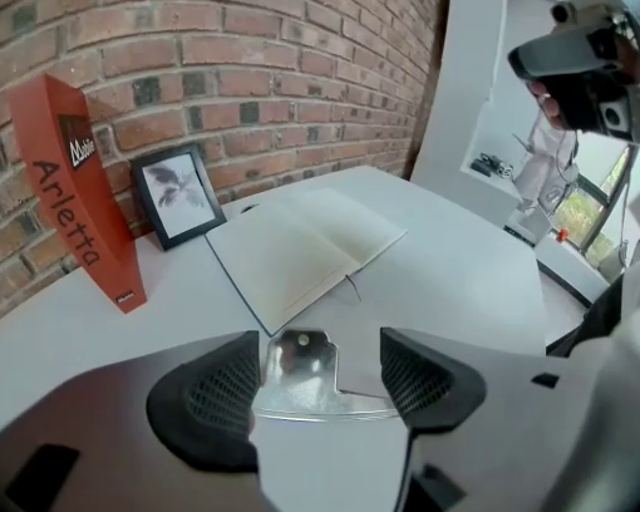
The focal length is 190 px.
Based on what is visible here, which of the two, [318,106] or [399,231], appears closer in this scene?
[399,231]

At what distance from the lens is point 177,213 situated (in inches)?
9.89

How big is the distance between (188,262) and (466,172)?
1.149 meters

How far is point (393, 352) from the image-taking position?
3.14 inches

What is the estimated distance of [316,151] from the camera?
47.9cm

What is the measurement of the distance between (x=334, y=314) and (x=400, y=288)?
3.91 inches

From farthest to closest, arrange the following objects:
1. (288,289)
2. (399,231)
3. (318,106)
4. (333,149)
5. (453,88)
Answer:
(453,88) > (333,149) > (318,106) > (399,231) > (288,289)

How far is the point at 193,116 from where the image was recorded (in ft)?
0.771

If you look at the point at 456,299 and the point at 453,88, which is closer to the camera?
the point at 456,299

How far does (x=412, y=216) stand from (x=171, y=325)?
45.2 cm

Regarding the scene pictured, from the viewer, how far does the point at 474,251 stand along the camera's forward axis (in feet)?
1.015

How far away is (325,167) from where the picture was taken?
21.18 inches

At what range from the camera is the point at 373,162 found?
0.722 meters

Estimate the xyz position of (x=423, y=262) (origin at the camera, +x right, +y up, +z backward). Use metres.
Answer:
(0.164, -0.012, -0.277)

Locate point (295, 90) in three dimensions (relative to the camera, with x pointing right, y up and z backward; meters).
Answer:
(-0.055, 0.362, -0.330)

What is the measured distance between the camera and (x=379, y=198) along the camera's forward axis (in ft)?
1.412

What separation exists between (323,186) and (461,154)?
822 mm

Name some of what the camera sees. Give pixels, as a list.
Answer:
- small shiny metal bracket (296,370)
